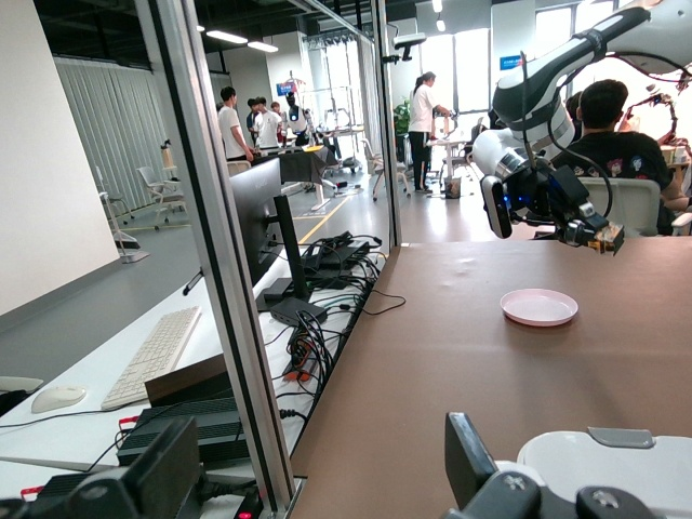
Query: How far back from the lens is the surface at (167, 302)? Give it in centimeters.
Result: 143.2
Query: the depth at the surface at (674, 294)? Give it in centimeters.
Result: 107.6
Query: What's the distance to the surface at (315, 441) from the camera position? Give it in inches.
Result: 28.7
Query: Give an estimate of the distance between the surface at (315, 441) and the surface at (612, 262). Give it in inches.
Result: 44.1
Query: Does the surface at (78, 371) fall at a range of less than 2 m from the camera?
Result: yep
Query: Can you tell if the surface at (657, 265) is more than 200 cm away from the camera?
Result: nope
